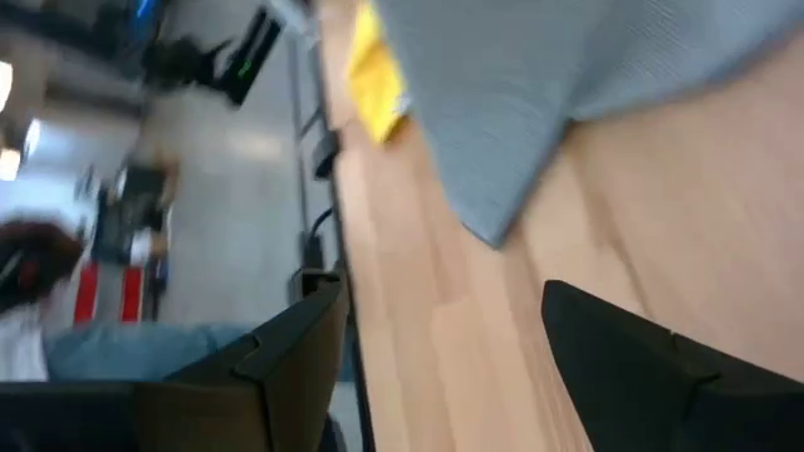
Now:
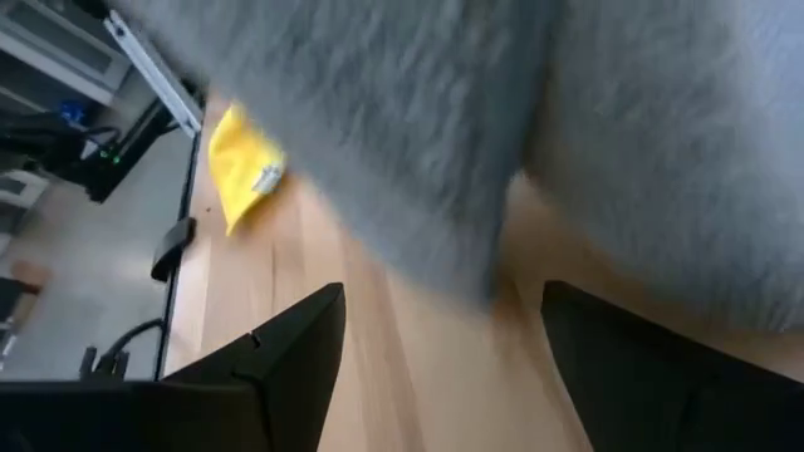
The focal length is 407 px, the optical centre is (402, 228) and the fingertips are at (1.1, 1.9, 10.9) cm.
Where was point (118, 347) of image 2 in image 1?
[314, 229]
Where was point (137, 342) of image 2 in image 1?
[324, 226]
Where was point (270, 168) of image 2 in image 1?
[403, 94]
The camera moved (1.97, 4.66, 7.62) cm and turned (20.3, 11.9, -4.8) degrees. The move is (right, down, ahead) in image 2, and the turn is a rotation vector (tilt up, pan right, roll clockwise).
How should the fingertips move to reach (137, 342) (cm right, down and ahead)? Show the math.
Match in image 1: (324, 226)
Lens distortion: small
With the camera's turn undone = (324, 226) rotated by (-20.3, -11.9, 4.8) degrees = (216, 370)
Shift in x = 216 - 137 = 79 px
Pixels from centre = 216 - 402 = -186 px
Depth = (focal length · move right - pixels from centre · move ahead) / shift = (407 · 1.97 - (-186) · 7.62) / 79 = (801.79 - (-1417.32)) / 79 = 2219.11 / 79 = 28.1 cm
Right of the camera ≈ -18.5 cm
Down from the camera ≈ 8.0 cm
Offset = (right, down, depth) - fingertips = (-18.5, 8.0, 28.1) - (1.1, 1.9, 10.9) = (-19.6, 6.1, 17.2) cm
Between the fingers? no
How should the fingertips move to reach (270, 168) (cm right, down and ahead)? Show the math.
Match in image 1: (403, 94)
Lens distortion: small
With the camera's turn undone = (403, 94) rotated by (-20.3, -11.9, 4.8) degrees = (324, 239)
Shift in y = 239 - 168 = 71 px
Pixels from centre = 239 - 228 = 11 px
Depth = (focal length · move down - pixels from centre · move ahead) / shift = (407 · 4.66 - 11 · 7.62) / 71 = (1896.62 - 83.82) / 71 = 1812.8 / 71 = 25.5 cm
Right of the camera = (x - centre x) · depth / focal length = (270 - 402) · 25.5 / 407 = -8.3 cm
Down from the camera = (y - centre y) · depth / focal length = (168 - 228) · 25.5 / 407 = -3.8 cm
Offset = (right, down, depth) - fingertips = (-8.3, -3.8, 25.5) - (1.1, 1.9, 10.9) = (-9.4, -5.7, 14.6) cm
Between the fingers? no
